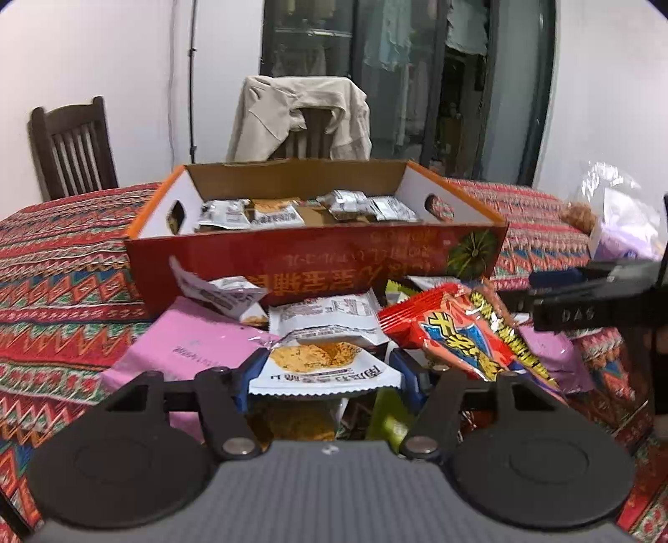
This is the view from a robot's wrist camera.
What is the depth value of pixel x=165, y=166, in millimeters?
1405 mm

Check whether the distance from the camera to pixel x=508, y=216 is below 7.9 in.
no

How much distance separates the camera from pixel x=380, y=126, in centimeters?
228.1 cm

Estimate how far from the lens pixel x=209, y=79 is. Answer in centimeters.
134.4 cm

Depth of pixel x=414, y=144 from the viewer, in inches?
93.8 in

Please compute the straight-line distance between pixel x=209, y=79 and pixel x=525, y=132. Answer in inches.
94.8 in

